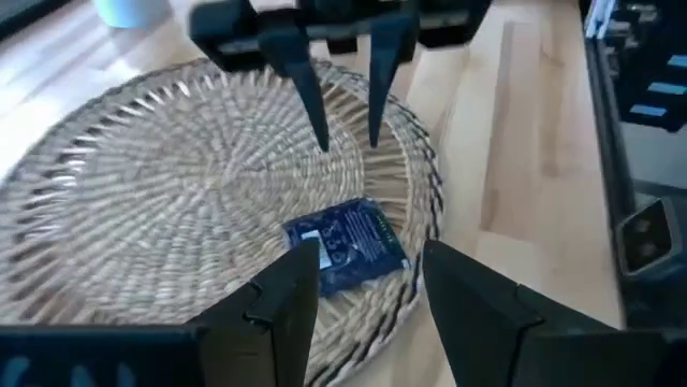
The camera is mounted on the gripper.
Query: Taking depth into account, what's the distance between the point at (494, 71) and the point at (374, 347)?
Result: ~32.9 cm
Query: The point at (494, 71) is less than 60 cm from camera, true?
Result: yep
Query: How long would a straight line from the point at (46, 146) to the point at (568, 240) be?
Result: ~46.6 cm
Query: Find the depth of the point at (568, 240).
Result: ~25.7 cm
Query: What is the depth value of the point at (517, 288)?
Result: ~7.4 cm
